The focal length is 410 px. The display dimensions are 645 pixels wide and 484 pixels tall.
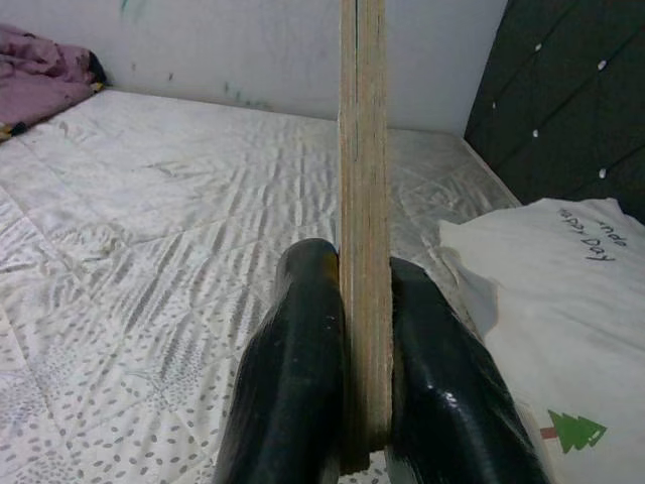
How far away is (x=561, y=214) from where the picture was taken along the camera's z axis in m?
0.670

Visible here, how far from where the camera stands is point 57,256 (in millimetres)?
651

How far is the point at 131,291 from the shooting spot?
0.607m

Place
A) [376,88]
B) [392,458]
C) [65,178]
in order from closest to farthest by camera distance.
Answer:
[392,458] → [376,88] → [65,178]

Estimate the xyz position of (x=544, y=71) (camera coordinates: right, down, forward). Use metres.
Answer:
(0.542, -0.419, 1.008)

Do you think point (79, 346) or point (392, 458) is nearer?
point (392, 458)

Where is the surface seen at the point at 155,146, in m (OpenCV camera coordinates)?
(-0.430, -0.240, 1.041)

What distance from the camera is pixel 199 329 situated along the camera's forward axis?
566 millimetres

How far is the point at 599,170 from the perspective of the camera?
80.8cm

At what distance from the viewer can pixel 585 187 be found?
0.839 meters

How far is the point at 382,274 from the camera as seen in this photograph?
0.226 feet

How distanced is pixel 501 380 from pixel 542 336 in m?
0.504

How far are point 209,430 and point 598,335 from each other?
0.448 metres

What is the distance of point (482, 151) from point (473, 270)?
0.756 meters

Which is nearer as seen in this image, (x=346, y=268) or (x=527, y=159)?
(x=346, y=268)

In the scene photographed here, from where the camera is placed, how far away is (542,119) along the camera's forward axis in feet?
3.270

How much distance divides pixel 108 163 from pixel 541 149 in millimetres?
1022

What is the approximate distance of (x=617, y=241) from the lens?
58.3cm

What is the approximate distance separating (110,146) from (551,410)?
104.4 cm

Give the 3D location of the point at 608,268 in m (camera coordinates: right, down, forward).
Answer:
(0.370, 0.036, 0.534)

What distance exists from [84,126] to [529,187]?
3.836 ft

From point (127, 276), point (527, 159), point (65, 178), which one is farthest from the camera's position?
point (527, 159)

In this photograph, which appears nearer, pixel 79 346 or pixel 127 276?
pixel 79 346
